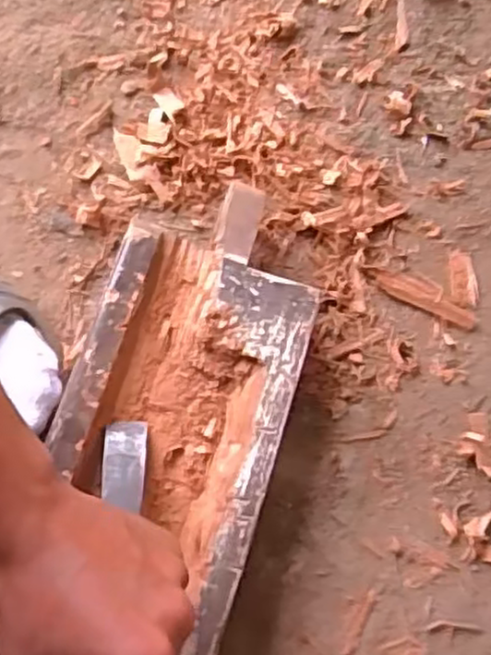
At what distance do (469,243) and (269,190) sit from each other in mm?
149

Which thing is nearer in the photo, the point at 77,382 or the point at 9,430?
the point at 9,430

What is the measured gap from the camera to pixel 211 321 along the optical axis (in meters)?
0.460

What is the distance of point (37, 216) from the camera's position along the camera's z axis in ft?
1.723

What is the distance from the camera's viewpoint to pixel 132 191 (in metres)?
0.528

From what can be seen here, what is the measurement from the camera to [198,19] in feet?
1.839

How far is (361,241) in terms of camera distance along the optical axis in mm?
528

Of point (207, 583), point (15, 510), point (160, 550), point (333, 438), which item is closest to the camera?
point (15, 510)

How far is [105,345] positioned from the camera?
1.481 feet

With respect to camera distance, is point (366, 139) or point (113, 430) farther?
point (366, 139)

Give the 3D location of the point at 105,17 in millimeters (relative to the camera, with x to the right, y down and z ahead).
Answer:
(-114, -253, 559)

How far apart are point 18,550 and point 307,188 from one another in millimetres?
324

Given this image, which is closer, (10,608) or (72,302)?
(10,608)

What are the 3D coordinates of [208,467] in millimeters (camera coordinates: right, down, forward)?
(-24, 86, 461)

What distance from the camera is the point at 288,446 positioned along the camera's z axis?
0.504 m

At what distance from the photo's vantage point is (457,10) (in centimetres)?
56.5

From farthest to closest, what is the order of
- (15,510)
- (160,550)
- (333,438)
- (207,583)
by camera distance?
(333,438) → (207,583) → (160,550) → (15,510)

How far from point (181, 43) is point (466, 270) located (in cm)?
27.9

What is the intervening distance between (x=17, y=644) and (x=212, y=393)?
0.612 feet

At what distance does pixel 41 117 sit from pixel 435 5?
32.5 centimetres

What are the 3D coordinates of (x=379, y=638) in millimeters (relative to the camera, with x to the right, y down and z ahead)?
(83, 193, 482)

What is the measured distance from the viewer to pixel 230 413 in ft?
1.525

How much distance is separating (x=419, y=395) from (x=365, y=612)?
14.3 cm
